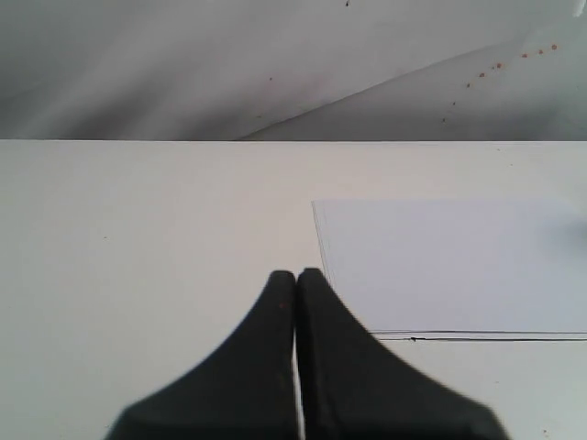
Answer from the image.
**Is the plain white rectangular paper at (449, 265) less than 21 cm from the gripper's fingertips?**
no

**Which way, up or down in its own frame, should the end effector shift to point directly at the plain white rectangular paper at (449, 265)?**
down

